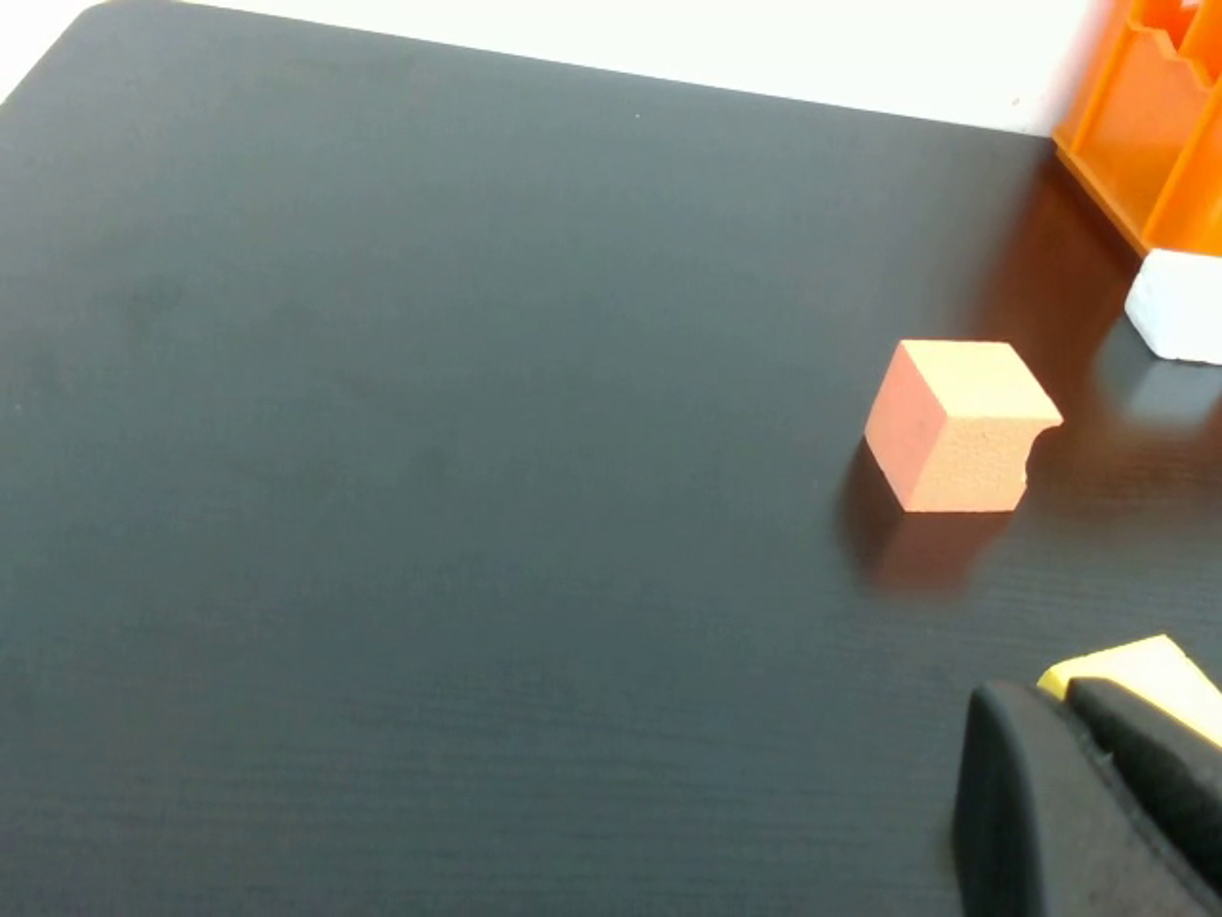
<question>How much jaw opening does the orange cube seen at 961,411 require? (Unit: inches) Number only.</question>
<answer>2.2</answer>
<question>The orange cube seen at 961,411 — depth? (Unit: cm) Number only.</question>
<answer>32.5</answer>
